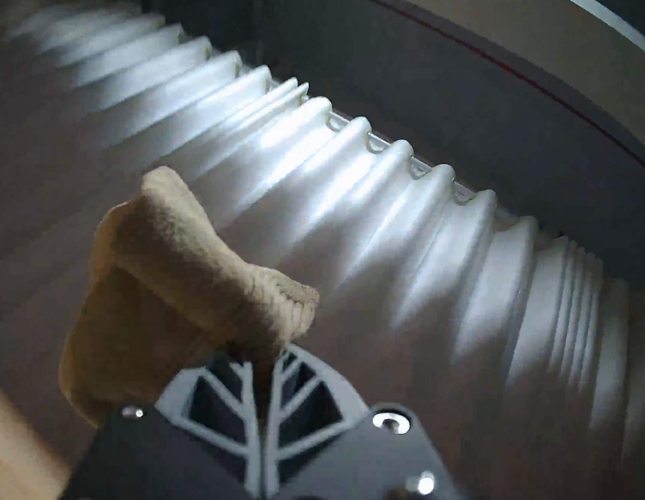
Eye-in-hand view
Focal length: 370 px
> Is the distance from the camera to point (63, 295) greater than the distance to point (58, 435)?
yes
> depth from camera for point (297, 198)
around 1.46 m
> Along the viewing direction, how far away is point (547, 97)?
around 2.39 m
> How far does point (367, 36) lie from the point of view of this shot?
around 2.67 m
